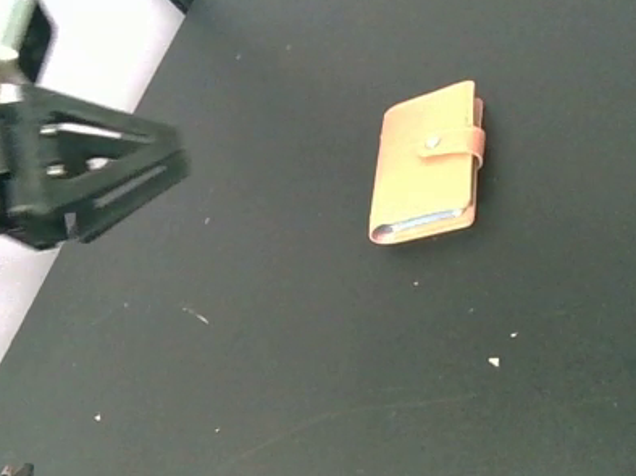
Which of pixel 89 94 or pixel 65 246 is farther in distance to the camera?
pixel 89 94

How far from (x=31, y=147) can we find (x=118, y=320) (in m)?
0.326

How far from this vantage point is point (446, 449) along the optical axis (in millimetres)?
329

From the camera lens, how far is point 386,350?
0.387m

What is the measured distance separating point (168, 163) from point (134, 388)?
0.815 feet

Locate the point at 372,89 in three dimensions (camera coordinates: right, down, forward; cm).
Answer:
(4.5, -12.2, 53.3)

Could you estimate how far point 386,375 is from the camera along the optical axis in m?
0.378

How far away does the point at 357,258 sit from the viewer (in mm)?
443

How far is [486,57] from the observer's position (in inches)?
18.29

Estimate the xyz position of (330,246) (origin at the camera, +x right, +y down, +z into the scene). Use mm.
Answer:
(9, 6, 469)

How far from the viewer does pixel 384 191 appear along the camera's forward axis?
0.429 meters

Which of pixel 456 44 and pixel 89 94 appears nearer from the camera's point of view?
pixel 456 44

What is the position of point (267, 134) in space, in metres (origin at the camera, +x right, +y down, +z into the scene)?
(-0.047, -0.096, 0.603)

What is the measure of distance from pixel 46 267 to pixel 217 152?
336 mm

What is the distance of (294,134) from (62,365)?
1.080 ft

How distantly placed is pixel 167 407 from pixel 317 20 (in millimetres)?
404

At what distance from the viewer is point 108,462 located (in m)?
0.505

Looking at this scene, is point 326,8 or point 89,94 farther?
point 89,94

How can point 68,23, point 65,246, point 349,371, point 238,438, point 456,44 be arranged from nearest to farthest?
point 349,371 < point 238,438 < point 456,44 < point 65,246 < point 68,23

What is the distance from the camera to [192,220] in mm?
609

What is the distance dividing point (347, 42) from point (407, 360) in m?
0.336

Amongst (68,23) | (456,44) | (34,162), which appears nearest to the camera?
(34,162)

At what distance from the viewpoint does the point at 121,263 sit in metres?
0.656
